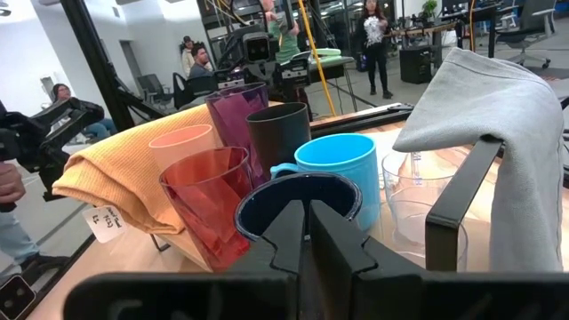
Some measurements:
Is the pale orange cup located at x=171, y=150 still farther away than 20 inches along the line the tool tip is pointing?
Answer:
no
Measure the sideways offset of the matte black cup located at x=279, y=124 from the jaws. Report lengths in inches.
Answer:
0.5 inches to the left
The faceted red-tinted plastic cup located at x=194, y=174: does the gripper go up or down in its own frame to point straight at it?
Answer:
down
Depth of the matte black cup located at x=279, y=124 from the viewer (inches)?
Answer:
12.9 inches
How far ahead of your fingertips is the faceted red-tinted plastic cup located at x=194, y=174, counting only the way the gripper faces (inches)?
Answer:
7.7 inches
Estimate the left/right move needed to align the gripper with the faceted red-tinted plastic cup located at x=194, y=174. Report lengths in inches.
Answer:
4.2 inches to the left
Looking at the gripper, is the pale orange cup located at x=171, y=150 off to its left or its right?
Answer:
left
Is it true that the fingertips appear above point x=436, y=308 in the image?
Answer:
yes
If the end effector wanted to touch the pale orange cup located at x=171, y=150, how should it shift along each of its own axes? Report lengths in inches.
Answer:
5.2 inches to the left, then 1.8 inches down, then 8.2 inches forward
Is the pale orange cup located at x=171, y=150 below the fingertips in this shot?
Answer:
no
